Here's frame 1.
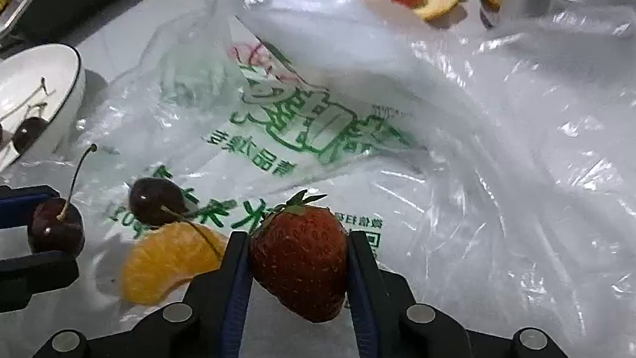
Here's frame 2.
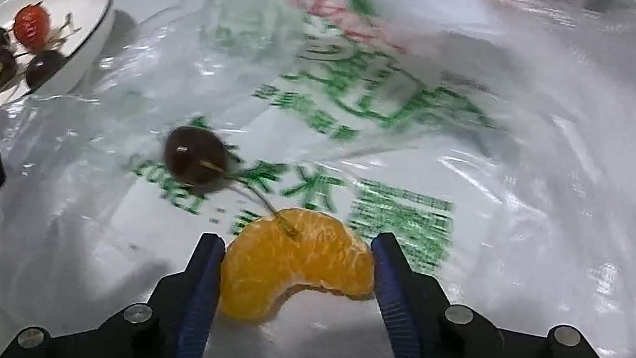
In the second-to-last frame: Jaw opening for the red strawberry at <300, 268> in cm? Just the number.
3.0
